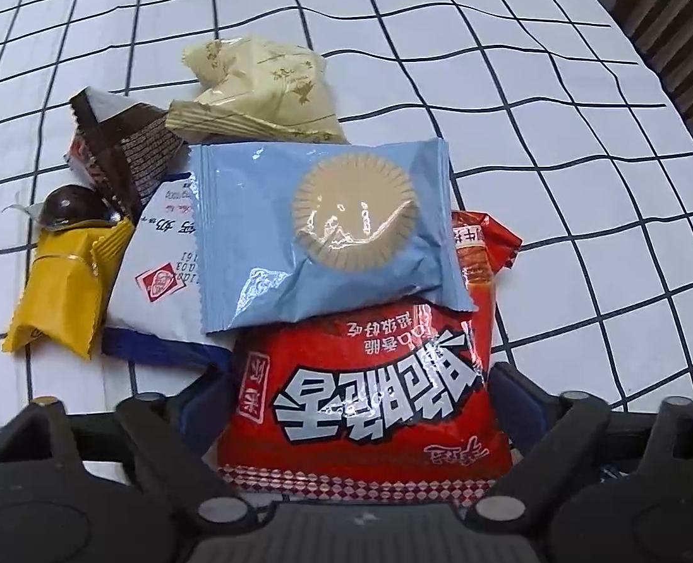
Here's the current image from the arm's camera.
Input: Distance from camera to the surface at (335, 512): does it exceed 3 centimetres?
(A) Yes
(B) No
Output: A
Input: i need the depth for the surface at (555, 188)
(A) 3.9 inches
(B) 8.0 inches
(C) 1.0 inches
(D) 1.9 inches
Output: B
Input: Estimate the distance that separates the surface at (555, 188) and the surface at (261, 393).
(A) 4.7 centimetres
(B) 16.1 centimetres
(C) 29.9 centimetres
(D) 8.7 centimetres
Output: B
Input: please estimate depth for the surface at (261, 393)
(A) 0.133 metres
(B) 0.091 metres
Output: A
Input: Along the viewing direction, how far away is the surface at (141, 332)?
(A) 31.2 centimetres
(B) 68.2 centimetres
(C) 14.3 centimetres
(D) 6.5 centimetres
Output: C
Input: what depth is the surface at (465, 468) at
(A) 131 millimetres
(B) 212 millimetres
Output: A
